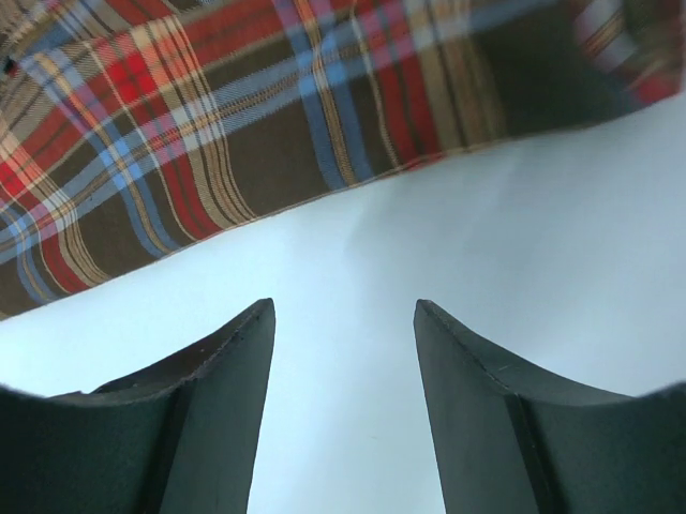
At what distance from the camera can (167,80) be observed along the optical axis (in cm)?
19.4

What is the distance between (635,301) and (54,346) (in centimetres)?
37.4

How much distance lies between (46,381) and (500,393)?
37.9cm

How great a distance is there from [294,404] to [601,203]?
7.33 inches

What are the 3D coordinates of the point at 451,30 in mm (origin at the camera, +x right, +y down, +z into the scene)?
(41, -85, 159)

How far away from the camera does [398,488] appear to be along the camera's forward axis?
0.230 meters

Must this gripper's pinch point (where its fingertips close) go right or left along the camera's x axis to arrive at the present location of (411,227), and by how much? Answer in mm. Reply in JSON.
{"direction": "right", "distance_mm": 32}

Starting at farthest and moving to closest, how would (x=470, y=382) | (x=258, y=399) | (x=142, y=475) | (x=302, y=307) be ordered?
(x=302, y=307)
(x=258, y=399)
(x=470, y=382)
(x=142, y=475)

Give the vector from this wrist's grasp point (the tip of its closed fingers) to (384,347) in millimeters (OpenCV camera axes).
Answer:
(21, 31, 61)

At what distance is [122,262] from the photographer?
236mm

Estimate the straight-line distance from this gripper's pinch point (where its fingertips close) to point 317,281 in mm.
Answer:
66

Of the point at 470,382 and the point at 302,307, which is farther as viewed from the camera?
the point at 302,307

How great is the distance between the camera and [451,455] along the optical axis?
10.1 cm

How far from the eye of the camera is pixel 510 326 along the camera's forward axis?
189mm

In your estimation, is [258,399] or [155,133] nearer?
[258,399]

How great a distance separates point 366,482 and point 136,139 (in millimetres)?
223

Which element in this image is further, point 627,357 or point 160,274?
point 160,274

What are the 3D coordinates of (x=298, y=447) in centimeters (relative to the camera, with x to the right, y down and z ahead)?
(-2.8, 11.7, 24.8)

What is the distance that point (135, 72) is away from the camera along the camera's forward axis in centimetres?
19.5

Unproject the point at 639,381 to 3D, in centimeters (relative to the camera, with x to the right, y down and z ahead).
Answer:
(12.7, 5.6, 17.7)

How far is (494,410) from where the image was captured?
7.1cm

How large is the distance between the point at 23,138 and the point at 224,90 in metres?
0.125

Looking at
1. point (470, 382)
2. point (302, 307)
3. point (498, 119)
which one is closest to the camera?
point (470, 382)

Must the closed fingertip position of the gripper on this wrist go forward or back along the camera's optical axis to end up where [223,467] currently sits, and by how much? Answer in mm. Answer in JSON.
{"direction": "back", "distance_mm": 60}

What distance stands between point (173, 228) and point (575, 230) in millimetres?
190

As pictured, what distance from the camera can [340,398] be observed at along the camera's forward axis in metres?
0.228

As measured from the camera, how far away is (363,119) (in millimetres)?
180
